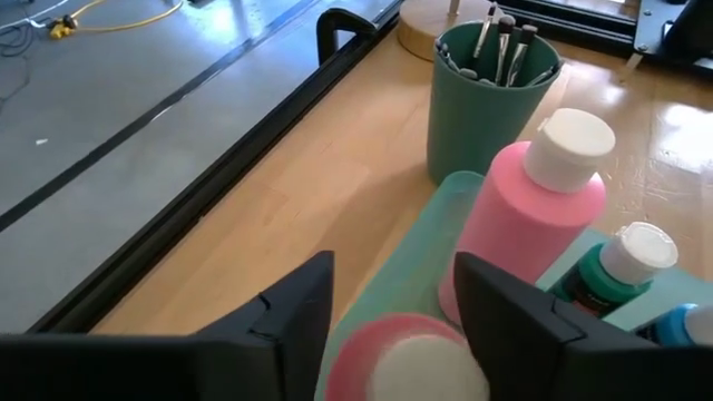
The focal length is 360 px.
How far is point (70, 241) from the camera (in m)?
1.264
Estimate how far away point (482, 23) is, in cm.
27.1
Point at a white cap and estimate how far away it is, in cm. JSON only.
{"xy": [407, 362], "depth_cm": 8.0}
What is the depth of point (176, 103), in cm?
174.0
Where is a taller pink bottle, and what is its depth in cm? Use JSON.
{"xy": [524, 217], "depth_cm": 15.0}
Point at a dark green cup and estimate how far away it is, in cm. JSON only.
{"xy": [489, 95], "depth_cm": 22.7}
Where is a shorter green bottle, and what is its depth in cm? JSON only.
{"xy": [618, 267], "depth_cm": 18.7}
